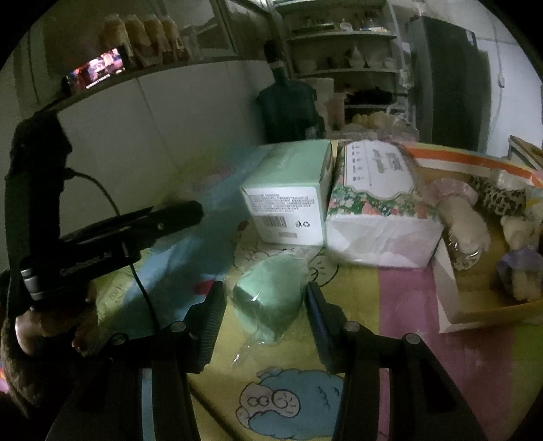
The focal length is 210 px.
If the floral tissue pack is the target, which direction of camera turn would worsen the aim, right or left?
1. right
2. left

2. left

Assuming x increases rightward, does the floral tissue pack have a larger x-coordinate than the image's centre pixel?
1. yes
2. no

1. yes

